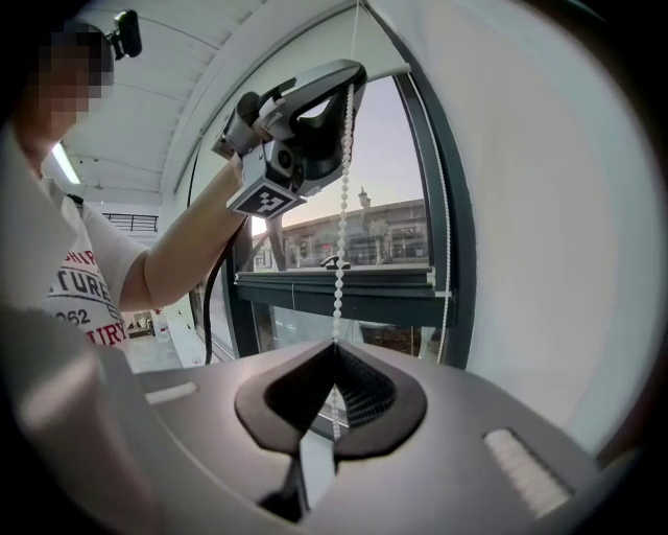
Under 40 inches from the camera, the surface at (x=354, y=268)?
Yes

From where the camera is, is the surface at (x=371, y=250) the more distant one compared to the surface at (x=444, y=185)?
Yes

Say which is nearer to the lens: the surface at (x=423, y=148) or the surface at (x=384, y=158). Reply in plain English.
The surface at (x=423, y=148) is nearer the lens.

In this image, which is closer: the surface at (x=324, y=308) or the surface at (x=253, y=352)? Reply in plain English.
Closer: the surface at (x=324, y=308)

